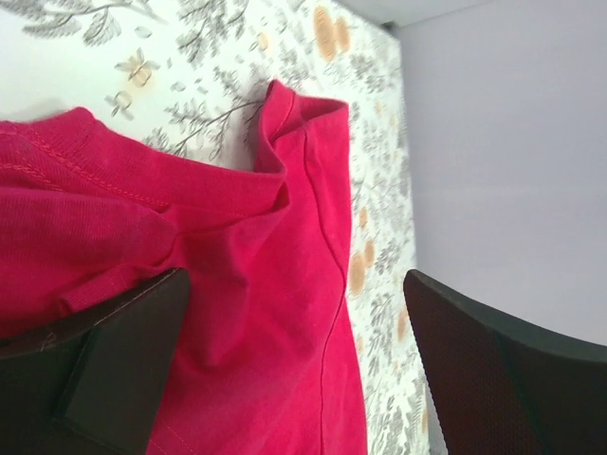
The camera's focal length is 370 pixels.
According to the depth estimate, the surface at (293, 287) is 19.1 centimeters from the camera.
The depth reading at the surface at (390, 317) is 43.0 centimeters.
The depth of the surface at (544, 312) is 53.6 centimeters.
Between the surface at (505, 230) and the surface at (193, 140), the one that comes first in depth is the surface at (193, 140).
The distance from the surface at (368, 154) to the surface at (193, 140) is 24.1 centimeters.
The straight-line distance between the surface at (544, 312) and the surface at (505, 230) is 13.5 centimeters.
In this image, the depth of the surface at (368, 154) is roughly 37.0 centimeters.
